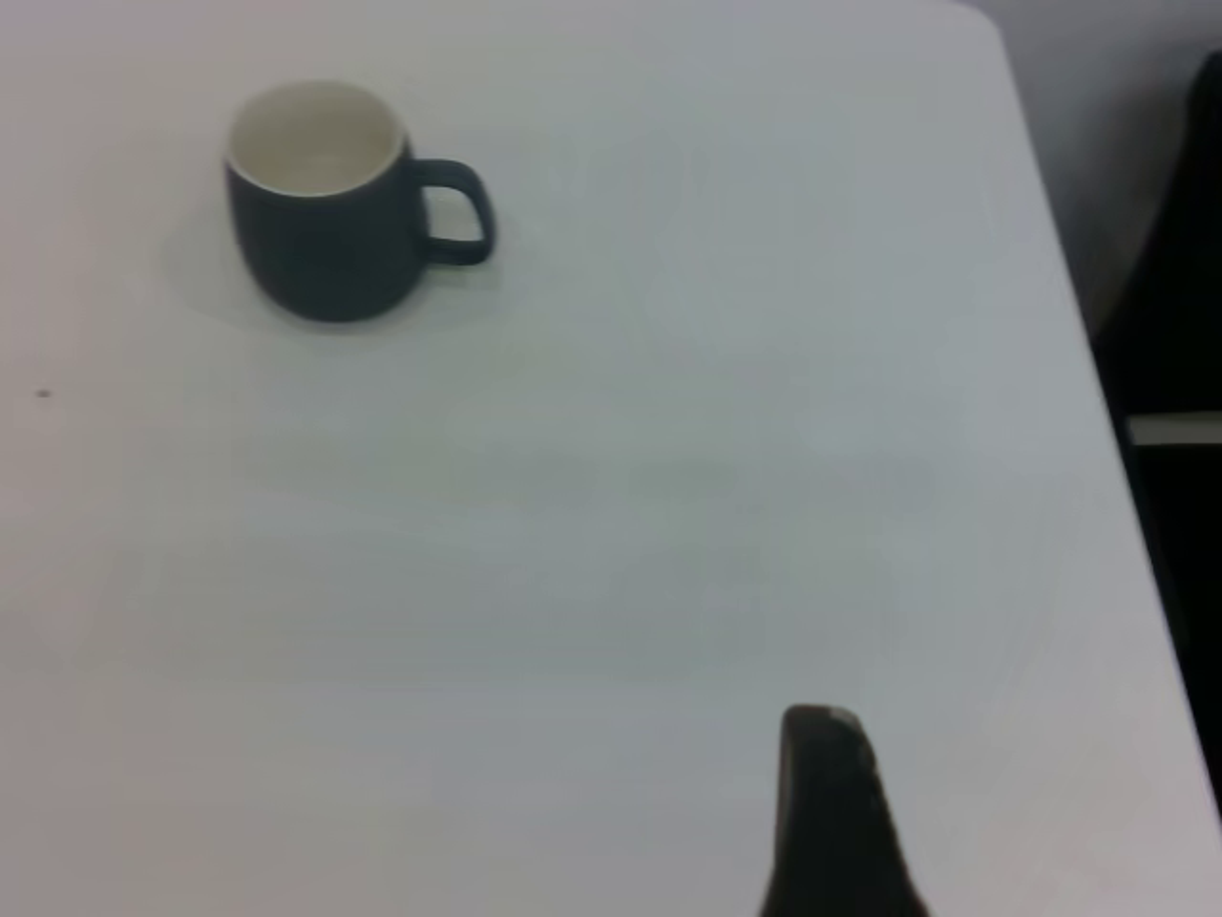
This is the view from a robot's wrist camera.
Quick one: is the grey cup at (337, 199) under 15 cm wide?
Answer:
Yes.
